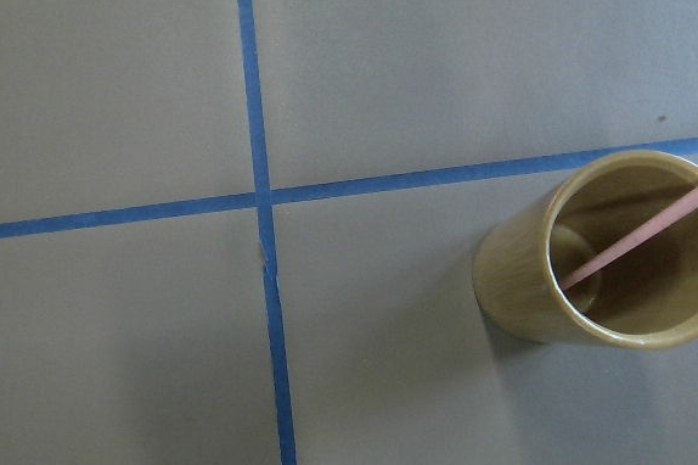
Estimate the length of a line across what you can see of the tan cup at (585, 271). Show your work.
Actual size ≈ 7.4 cm
Edges: (585, 167), (585, 342)
Apparent size = 342 - 167 = 175 px
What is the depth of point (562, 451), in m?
0.350
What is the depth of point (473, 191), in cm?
36.7
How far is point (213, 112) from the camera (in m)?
0.383
